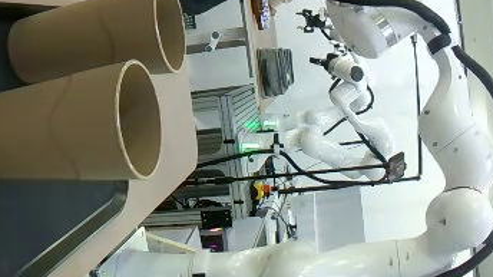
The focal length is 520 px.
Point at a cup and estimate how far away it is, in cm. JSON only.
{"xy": [135, 23], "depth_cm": 42.3}
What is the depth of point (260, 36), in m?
2.343
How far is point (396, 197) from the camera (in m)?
3.464
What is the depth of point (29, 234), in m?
0.503
